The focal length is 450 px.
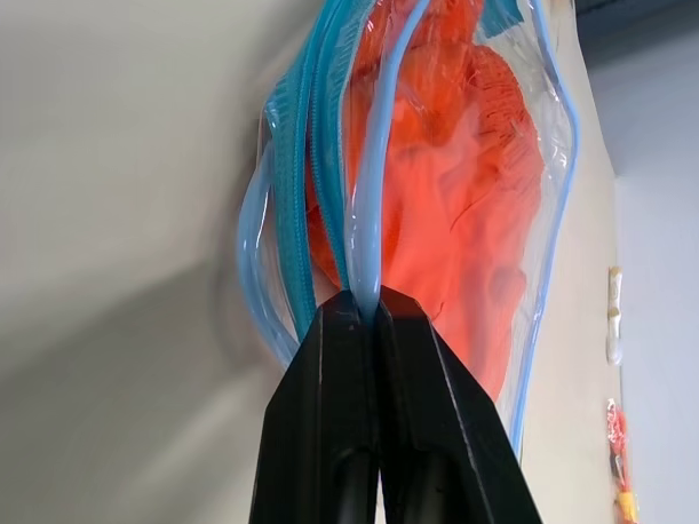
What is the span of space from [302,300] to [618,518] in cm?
56.9

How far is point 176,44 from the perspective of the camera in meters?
0.12

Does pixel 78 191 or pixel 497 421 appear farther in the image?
pixel 78 191

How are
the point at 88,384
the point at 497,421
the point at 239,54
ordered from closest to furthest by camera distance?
the point at 497,421
the point at 88,384
the point at 239,54

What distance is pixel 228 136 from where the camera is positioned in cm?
12.7

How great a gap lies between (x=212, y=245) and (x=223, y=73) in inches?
2.02

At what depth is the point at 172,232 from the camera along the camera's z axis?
11.0cm

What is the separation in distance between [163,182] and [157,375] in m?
0.05

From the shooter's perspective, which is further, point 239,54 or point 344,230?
point 239,54

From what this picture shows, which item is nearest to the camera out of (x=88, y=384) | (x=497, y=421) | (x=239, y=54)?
(x=497, y=421)

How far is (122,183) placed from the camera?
102 mm

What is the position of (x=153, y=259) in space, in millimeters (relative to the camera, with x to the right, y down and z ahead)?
(-46, -1, 106)

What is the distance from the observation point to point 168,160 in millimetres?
112

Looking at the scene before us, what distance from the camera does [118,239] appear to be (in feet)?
0.33

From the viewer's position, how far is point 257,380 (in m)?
0.12

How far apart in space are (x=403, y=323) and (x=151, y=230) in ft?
0.22

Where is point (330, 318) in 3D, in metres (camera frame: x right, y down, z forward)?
(-0.003, 0.010, 0.076)

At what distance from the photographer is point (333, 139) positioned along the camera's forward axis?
10.1 cm

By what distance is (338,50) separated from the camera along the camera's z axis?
113 millimetres

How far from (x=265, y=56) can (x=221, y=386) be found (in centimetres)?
10.2

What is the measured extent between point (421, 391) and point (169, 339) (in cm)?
6.8

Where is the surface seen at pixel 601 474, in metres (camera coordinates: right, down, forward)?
(0.261, 0.220, 0.464)

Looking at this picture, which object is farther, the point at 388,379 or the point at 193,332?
the point at 193,332
